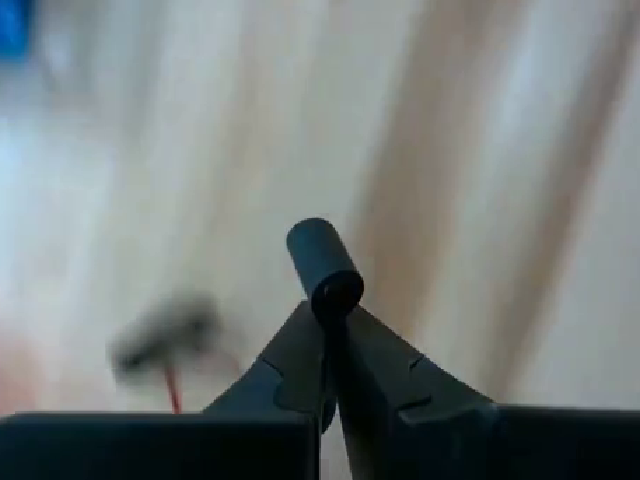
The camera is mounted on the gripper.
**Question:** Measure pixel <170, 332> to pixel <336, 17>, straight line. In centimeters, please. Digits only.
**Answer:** 17.7

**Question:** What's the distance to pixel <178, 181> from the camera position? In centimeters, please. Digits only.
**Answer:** 23.2

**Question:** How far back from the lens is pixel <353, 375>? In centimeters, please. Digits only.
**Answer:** 7.8

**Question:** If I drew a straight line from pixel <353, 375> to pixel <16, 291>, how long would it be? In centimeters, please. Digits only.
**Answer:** 25.3

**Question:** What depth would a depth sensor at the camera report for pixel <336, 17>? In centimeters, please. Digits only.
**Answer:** 21.6

